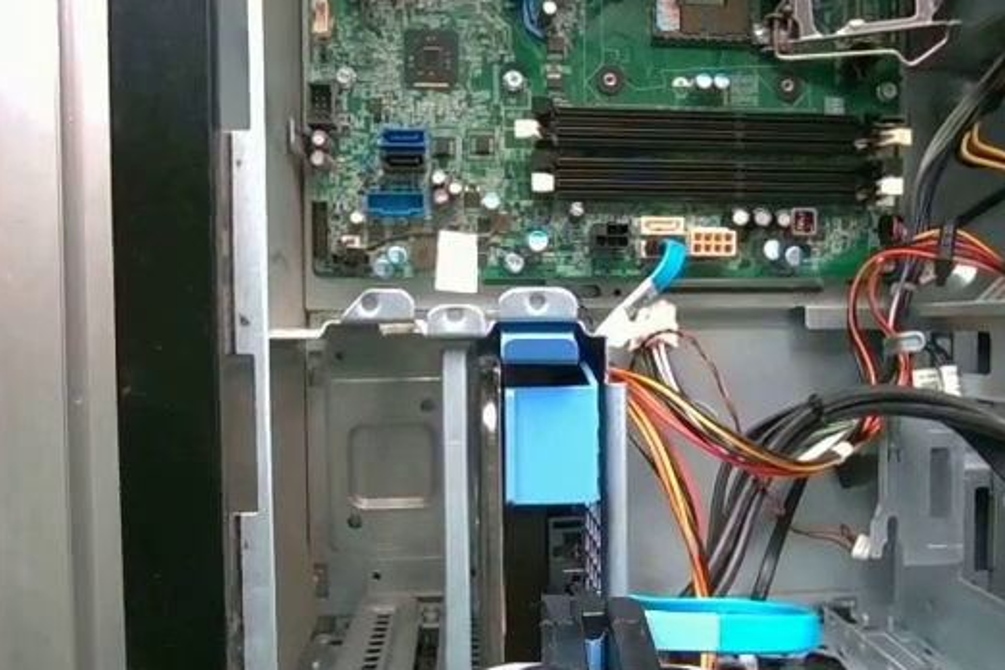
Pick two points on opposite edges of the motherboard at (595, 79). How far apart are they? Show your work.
Actual size: about 24.9 cm
Opposite edges: (307, 79), (898, 79)
Size in pixels = 898 - 307 = 591 px
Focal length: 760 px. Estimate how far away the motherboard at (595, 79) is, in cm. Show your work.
Distance = focal length * actual size / size in pixels = 760 * 24.9 / 591 = 32.0 cm
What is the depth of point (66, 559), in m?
0.315
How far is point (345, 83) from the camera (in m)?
0.303
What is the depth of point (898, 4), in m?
0.321
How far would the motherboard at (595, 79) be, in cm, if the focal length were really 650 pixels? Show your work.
Distance = focal length * actual size / size in pixels = 650 * 24.9 / 591 = 27.4 cm
